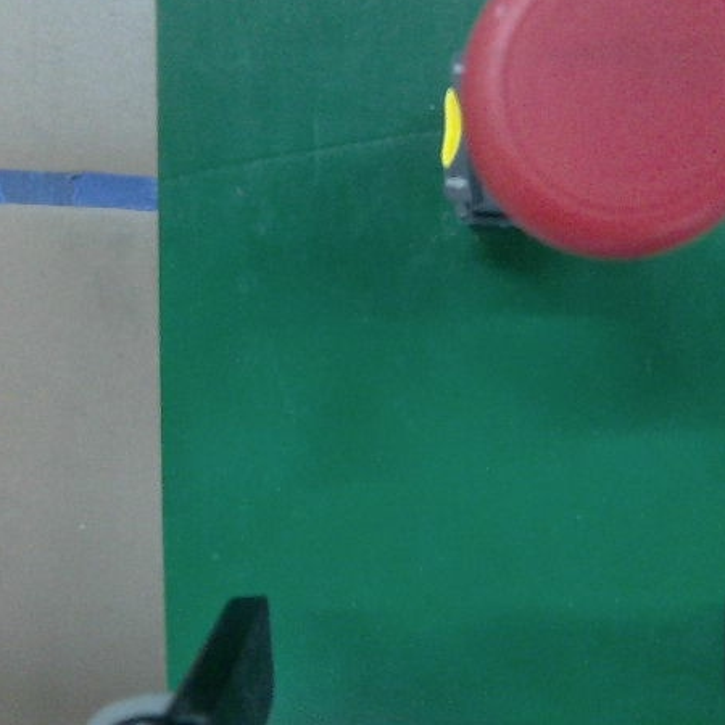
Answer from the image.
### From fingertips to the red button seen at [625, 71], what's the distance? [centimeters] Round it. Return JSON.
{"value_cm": 11}

